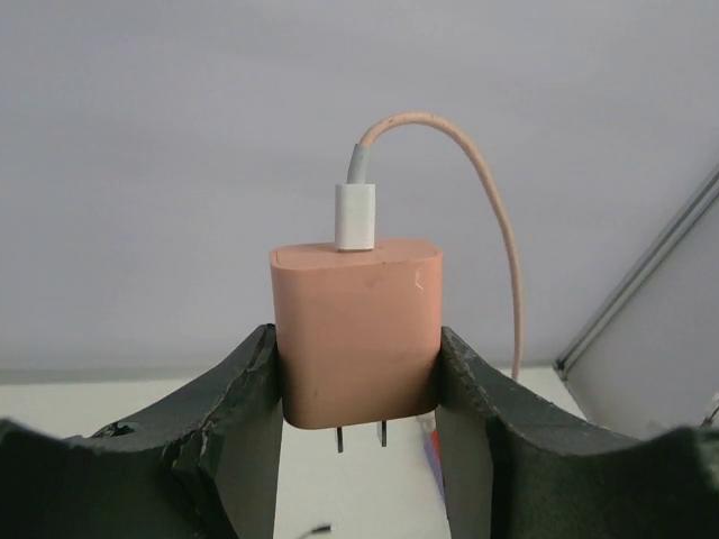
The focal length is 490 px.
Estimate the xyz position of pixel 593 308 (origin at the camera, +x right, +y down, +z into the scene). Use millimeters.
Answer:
(482, 80, 990)

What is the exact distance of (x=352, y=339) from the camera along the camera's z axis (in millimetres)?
119

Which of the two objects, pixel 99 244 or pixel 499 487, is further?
pixel 99 244

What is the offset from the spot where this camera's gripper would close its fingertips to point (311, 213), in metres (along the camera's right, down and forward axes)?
(-0.066, -0.095, 0.518)

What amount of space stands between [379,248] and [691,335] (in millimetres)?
928

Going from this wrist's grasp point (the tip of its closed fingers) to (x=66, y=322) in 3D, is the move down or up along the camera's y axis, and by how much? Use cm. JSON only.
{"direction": "down", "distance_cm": 5.6}

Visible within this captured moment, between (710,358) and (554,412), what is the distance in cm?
93.7

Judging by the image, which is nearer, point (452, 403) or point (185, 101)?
point (452, 403)

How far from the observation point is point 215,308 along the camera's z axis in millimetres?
737

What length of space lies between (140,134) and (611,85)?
1.961 feet

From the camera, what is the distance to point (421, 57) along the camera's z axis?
56.0cm

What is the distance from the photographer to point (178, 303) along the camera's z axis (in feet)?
2.34

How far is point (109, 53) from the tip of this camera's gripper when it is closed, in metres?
0.48

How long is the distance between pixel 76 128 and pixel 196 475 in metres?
0.57

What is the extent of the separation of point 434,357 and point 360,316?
0.02 meters

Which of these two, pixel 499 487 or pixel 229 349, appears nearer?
pixel 499 487

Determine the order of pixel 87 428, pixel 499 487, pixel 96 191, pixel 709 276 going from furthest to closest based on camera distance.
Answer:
pixel 709 276 > pixel 87 428 > pixel 96 191 > pixel 499 487

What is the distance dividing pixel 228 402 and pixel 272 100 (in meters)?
0.52

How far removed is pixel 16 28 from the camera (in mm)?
453

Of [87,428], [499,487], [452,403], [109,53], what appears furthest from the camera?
[87,428]

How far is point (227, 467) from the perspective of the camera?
0.08 metres

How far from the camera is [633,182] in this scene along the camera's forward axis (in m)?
0.78

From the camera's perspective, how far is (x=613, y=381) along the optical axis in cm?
98.4

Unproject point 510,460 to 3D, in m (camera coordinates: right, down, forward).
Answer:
(0.019, 0.025, 0.062)

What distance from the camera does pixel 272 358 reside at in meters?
0.11

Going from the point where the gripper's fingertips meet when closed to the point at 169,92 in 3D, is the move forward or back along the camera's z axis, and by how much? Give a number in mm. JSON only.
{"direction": "forward", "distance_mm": 371}

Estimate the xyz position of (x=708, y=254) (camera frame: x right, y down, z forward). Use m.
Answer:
(0.600, -0.026, 0.818)
